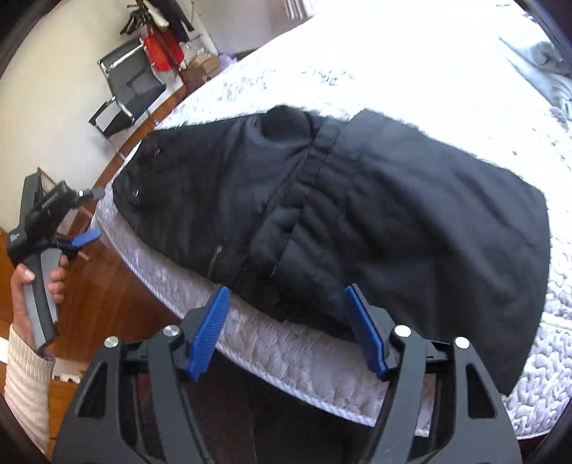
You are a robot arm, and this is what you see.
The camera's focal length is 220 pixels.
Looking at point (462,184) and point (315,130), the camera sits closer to point (462,184).
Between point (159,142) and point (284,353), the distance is 400 mm.
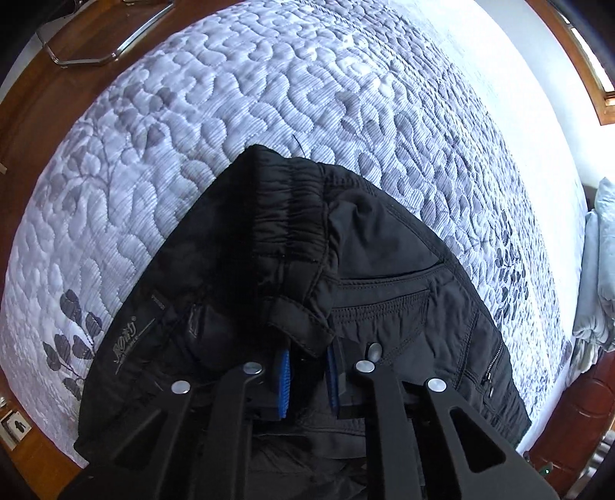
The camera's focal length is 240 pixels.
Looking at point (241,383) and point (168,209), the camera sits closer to point (241,383).
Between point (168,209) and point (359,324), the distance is 156 mm.
